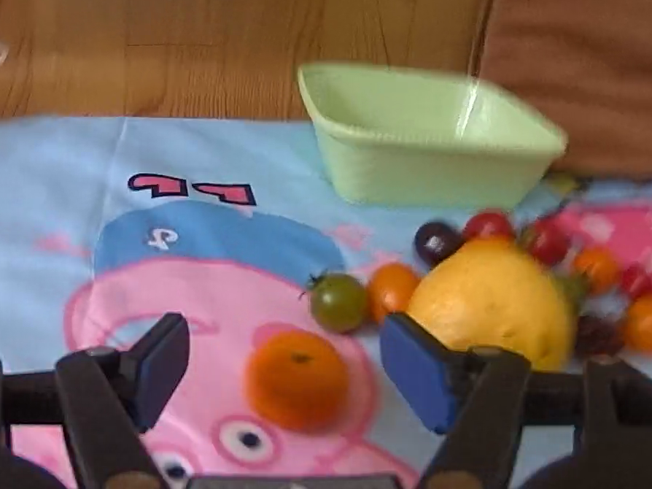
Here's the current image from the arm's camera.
<question>If the green tomato located at (338, 294) stays put, which way does the big yellow fruit located at (488, 294) go to reach it, right or left?
(a) right
(b) left</question>
<answer>b</answer>
<question>Does the green tomato located at (338, 294) have a width larger than 0.06 meters?
(a) No
(b) Yes</question>
<answer>a</answer>
